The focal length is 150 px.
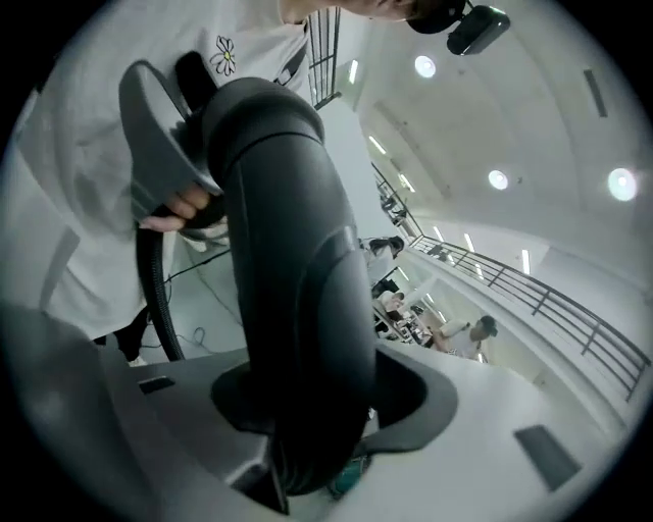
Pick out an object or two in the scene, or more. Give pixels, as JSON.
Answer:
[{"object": "smooth rigid handle tube", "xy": [286, 256]}]

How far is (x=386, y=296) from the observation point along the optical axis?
3.11m
